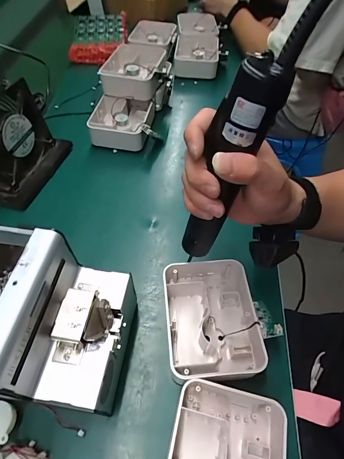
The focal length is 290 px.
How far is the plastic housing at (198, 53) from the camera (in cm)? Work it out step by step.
Opposite edges: (197, 34), (197, 79)
True size ≈ 10.5 cm
Size in the image = 79 - 34 = 45 px
Distance from the camera = focal length × true size / size in the image = 290 × 10.5 / 45 = 67.7 cm
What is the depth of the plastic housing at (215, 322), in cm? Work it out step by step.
Opposite edges: (215, 260), (215, 381)
True size ≈ 13.8 cm
Size in the image = 381 - 260 = 121 px
Distance from the camera = focal length × true size / size in the image = 290 × 13.8 / 121 = 33.1 cm
